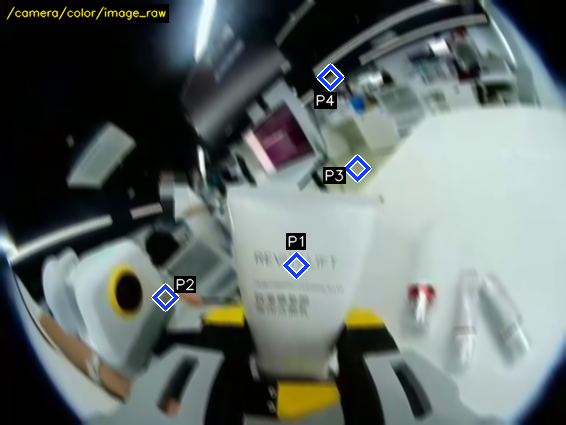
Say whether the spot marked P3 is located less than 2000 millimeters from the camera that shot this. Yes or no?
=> no
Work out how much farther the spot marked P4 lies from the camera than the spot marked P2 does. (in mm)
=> ~3411 millimeters
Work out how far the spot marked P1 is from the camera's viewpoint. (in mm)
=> ~70 millimeters
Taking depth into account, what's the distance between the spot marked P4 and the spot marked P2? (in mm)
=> ~5025 millimeters
